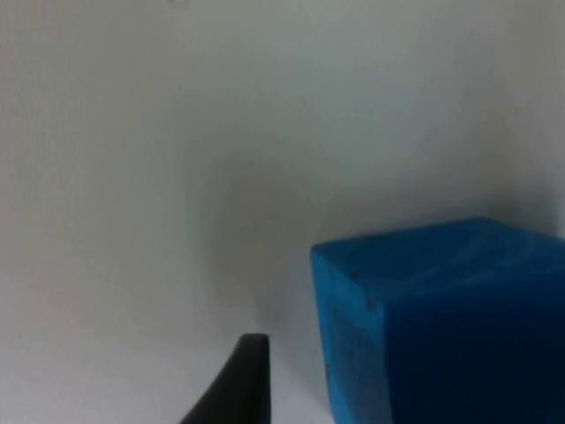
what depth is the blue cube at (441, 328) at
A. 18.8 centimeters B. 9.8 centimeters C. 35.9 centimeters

B.

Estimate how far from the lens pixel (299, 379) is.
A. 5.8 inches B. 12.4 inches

A.

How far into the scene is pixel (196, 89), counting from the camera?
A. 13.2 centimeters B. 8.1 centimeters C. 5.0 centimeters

A.

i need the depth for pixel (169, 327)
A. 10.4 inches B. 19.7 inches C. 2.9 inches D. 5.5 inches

D.

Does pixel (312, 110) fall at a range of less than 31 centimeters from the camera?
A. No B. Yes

B.

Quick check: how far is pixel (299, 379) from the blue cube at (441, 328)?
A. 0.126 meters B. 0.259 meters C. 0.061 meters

C.

